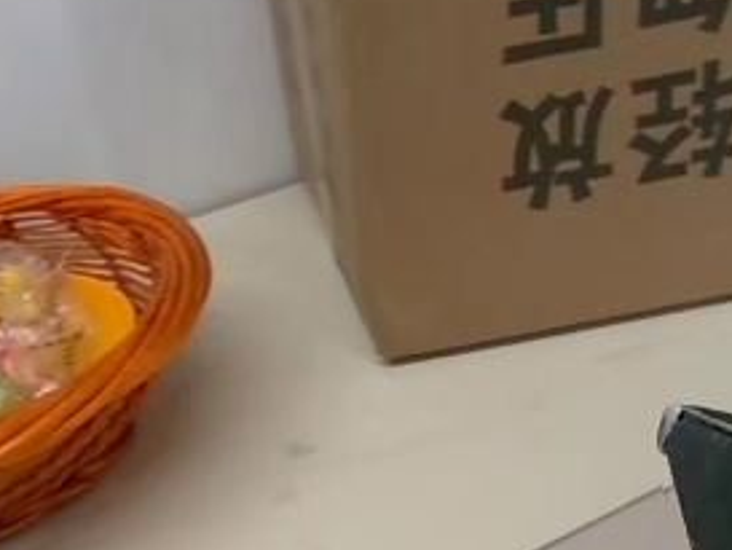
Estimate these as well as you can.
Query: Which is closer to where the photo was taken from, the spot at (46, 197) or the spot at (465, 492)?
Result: spot at (465, 492)
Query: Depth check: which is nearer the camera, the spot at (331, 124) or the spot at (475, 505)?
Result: spot at (475, 505)
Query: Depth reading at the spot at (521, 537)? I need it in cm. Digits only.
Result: 35.5
